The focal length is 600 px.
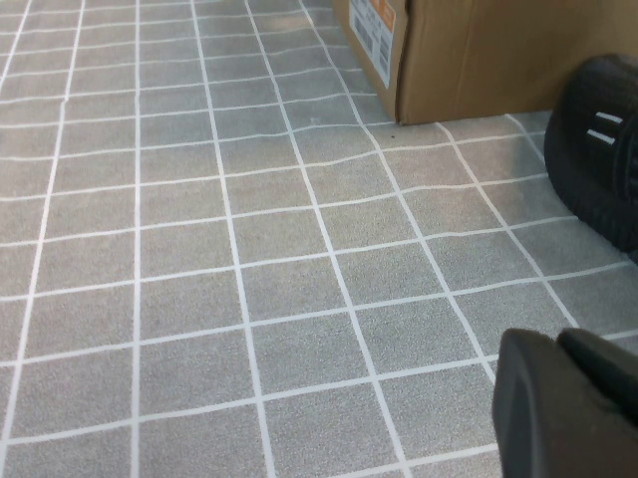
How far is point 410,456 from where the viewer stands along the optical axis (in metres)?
0.23

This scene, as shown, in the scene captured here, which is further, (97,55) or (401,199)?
(97,55)

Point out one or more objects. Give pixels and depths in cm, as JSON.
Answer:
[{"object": "shoe", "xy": [603, 150], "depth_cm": 31.4}, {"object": "box", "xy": [469, 51], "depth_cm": 36.7}]

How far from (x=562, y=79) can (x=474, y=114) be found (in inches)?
2.33

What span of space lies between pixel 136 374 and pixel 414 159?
0.680 ft

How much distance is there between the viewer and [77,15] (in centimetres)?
52.8

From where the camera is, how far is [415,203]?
13.29 inches

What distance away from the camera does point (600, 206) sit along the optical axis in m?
0.31

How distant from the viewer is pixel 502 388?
0.10 meters

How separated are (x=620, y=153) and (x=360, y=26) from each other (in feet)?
0.72

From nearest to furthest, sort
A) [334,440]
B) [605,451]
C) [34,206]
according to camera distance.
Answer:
[605,451] < [334,440] < [34,206]

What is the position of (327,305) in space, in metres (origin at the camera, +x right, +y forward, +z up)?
(0.006, 0.281, -0.025)

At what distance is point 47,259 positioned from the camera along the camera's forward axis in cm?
30.4

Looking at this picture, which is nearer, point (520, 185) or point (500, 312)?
point (500, 312)

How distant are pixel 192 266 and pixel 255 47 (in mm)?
250

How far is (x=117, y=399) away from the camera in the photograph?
0.801 feet

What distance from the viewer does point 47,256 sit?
12.03 inches

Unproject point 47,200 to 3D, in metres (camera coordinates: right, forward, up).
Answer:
(-0.149, 0.339, 0.029)
